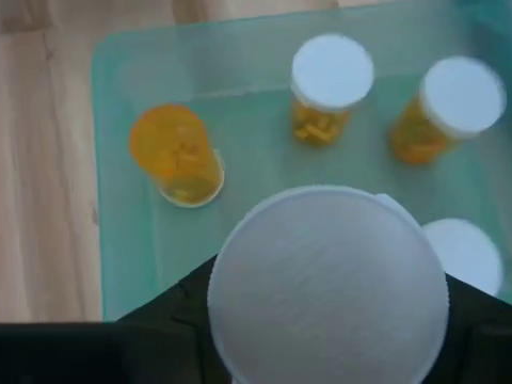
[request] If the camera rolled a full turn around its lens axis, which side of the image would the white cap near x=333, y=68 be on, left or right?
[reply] right
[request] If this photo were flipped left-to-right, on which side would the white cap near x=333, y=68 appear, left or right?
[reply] left
